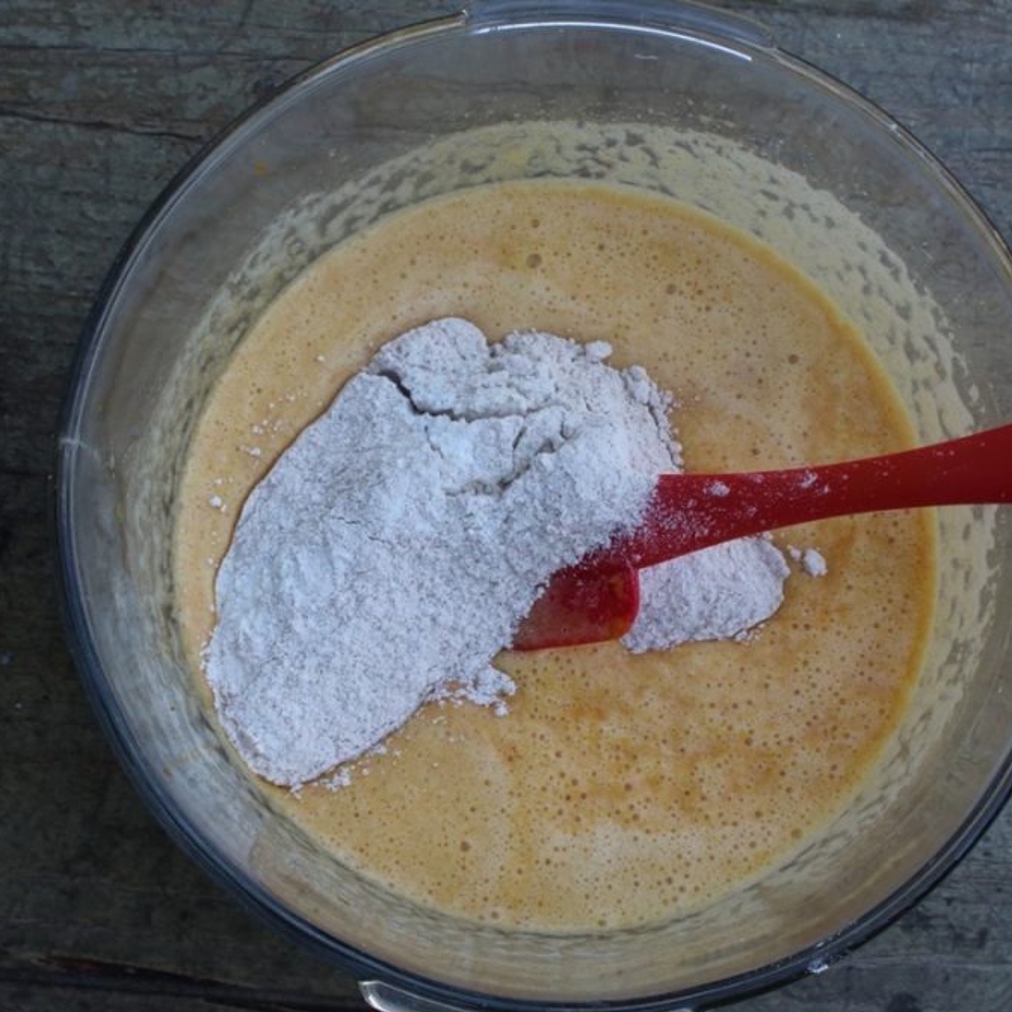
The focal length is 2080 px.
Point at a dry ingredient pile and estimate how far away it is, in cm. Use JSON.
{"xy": [446, 541], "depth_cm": 56.8}
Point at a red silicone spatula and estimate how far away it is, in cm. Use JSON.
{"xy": [908, 482], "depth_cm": 55.2}
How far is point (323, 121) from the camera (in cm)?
59.2
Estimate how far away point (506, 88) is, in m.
0.607
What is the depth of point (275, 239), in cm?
61.1
